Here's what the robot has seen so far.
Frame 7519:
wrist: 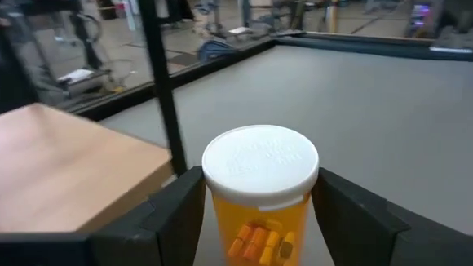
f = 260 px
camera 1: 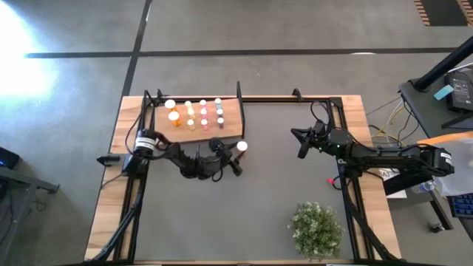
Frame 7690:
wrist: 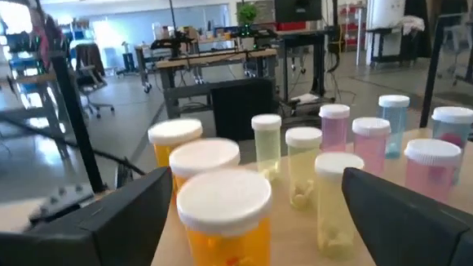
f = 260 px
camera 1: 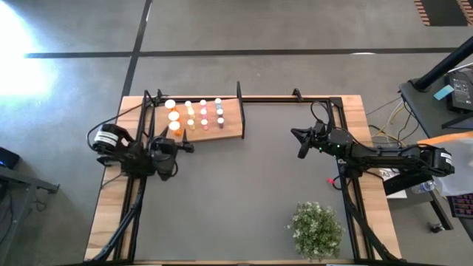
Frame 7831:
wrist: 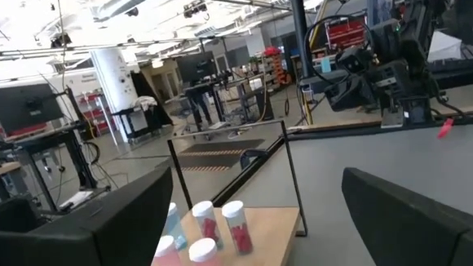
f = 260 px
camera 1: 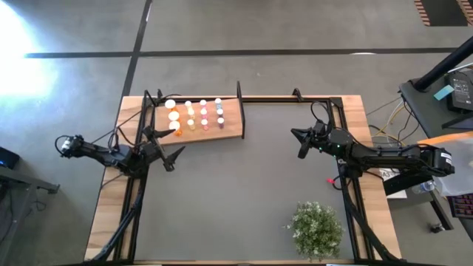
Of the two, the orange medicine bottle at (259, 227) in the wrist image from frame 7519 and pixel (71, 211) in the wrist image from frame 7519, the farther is pixel (71, 211) in the wrist image from frame 7519.
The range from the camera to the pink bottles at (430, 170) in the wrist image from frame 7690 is 160 mm.
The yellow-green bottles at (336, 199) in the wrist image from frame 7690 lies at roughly 159 mm from the camera.
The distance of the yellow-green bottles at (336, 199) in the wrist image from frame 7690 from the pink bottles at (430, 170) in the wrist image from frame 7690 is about 61 mm.
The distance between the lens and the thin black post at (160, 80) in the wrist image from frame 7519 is 138 mm.
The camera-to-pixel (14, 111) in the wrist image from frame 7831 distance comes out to 2010 mm.
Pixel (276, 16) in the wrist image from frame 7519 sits 3877 mm from the camera.
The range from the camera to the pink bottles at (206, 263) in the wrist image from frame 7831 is 251 mm.
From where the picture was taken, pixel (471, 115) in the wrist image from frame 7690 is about 211 mm away.
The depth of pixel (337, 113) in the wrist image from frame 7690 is 250 mm.
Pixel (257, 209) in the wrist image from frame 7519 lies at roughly 92 mm from the camera.
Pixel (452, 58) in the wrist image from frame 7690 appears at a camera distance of 3856 mm.
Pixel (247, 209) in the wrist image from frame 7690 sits 124 mm from the camera.
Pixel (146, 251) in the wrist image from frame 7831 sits 83 mm from the camera.
